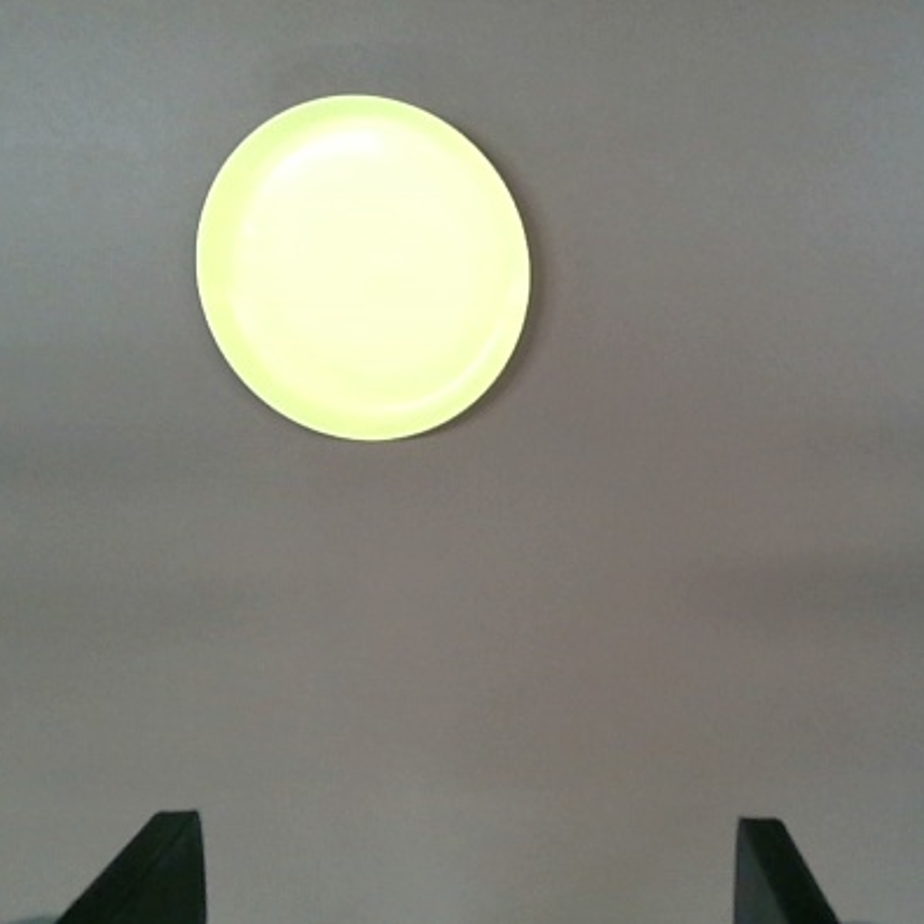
Is the yellow plate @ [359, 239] positioned to the left or right of the gripper in this frame? Answer in a sentence.
From the hand's current position, the yellow plate is to the left.
Tell me the along-axis distance from the gripper's tips to the yellow plate. Answer in a sentence.
Measured along the approach axis, the fingertips are short of the yellow plate by 36.6 centimeters.
In the end effector's frame, where vertically is the yellow plate compared with the gripper's line of pointing? Answer in a sentence.
In the gripper frame, the vertical correction needed to align with the yellow plate is 17.1 centimeters up.
